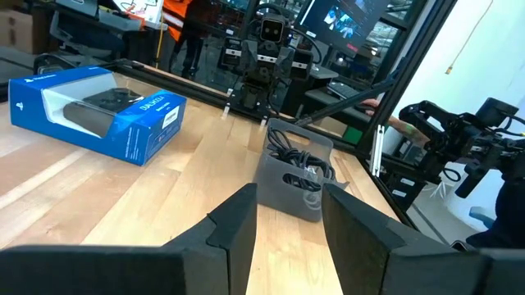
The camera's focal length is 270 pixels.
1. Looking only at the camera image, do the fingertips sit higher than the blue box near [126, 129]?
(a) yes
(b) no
(b)
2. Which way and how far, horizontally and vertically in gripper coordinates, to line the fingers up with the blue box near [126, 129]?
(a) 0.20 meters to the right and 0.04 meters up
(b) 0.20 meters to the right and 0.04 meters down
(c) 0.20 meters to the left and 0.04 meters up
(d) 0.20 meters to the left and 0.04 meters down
(d)
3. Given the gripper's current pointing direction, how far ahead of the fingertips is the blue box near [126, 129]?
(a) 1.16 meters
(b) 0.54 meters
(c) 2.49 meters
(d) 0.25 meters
(d)
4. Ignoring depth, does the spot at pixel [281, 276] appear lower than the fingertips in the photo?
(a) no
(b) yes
(b)
